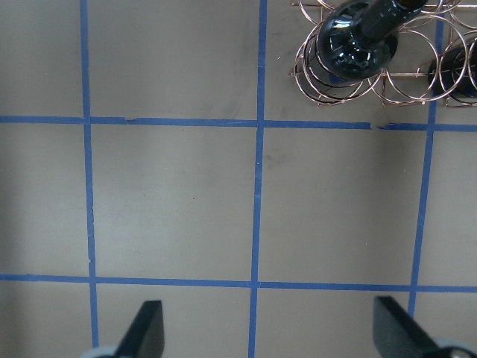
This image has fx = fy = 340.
The side offset from the fingertips to the basket at (x=405, y=83) works out to twenty-one centimetres right.
In image space, the end effector points at the basket at (x=405, y=83) after moving up.
The along-axis distance from the fingertips to the basket at (x=405, y=83) works out to thirty-two centimetres.
